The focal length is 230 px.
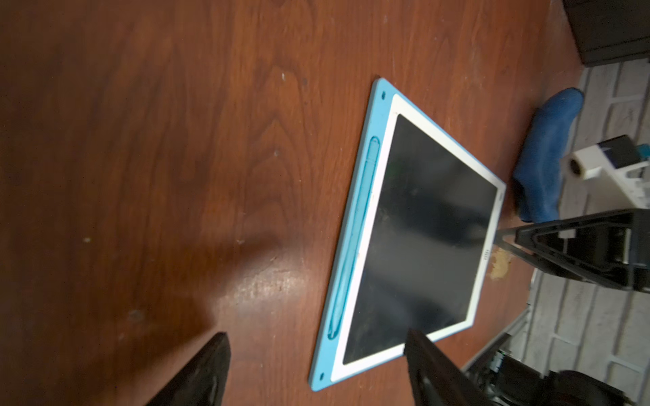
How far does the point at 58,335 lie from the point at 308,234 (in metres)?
0.098

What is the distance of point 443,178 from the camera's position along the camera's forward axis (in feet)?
0.661

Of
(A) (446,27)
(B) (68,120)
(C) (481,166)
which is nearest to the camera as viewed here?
(B) (68,120)

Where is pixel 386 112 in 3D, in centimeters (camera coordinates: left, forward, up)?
(-4.2, 14.3, 5.7)

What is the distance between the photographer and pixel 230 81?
91 mm

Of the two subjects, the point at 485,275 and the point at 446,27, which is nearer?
the point at 446,27

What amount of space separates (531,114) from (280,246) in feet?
1.372

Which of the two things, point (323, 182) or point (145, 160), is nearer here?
point (145, 160)

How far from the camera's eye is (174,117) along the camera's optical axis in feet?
0.271

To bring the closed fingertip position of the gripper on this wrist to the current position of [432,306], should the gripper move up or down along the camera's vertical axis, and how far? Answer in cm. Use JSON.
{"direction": "down", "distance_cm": 4.1}

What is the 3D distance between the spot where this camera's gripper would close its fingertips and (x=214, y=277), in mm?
52

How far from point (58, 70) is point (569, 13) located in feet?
1.978

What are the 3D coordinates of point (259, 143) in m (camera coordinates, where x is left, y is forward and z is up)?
(0.027, 0.103, 0.027)

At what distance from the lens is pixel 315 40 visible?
0.362 ft

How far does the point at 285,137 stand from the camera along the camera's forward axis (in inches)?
4.31

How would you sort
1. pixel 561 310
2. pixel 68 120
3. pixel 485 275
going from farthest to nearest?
1. pixel 561 310
2. pixel 485 275
3. pixel 68 120

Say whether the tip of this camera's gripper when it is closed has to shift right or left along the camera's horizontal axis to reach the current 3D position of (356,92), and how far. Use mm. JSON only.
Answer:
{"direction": "right", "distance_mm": 21}

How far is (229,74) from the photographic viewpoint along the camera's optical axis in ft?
0.299

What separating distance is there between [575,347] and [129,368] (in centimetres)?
82.9

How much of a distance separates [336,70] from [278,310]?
0.405 ft

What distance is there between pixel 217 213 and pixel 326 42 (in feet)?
0.309

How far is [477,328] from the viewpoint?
0.342 meters

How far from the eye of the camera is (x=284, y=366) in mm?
132

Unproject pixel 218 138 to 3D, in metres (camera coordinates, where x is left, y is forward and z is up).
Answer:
(0.041, 0.092, 0.027)

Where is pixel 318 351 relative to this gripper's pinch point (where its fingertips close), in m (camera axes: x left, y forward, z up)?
(0.001, 0.047, -0.032)

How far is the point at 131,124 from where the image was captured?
0.076 metres

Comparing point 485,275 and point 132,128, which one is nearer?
point 132,128
